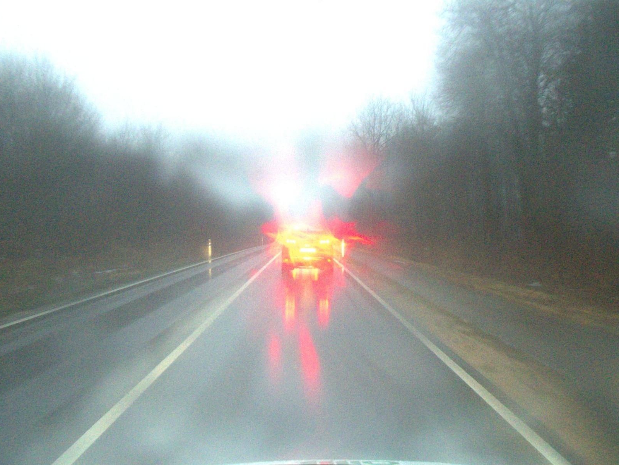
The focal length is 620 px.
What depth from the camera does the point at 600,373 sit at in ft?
24.4

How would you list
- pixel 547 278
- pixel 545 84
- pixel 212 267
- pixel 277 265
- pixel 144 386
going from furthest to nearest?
pixel 212 267, pixel 547 278, pixel 545 84, pixel 277 265, pixel 144 386

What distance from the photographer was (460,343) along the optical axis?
877 cm

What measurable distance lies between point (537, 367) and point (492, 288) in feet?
34.1

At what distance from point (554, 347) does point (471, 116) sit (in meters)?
17.5

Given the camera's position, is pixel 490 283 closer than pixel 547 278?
Yes

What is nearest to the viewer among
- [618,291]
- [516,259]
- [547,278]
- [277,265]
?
[618,291]

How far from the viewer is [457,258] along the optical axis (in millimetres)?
37155

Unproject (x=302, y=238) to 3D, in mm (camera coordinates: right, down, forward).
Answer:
(-211, 175, 19863)

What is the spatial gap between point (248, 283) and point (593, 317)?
9.09 meters

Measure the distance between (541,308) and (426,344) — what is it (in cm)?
596

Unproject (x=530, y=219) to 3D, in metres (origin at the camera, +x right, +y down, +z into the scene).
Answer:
(8.77, -0.48, 24.60)

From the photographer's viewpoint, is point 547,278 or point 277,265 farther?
point 547,278

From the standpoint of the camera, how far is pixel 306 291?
784 inches

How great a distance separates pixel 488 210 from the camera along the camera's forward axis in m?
32.5

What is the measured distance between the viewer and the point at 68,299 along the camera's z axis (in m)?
14.6

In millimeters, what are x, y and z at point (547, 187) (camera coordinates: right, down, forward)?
(8643, -1561, 22558)

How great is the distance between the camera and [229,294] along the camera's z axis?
13.5 metres

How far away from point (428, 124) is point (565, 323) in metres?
22.4

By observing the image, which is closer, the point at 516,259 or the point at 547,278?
the point at 547,278

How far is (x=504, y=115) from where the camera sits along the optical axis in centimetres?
2518

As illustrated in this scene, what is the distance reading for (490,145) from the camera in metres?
26.1

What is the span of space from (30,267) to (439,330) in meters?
18.8
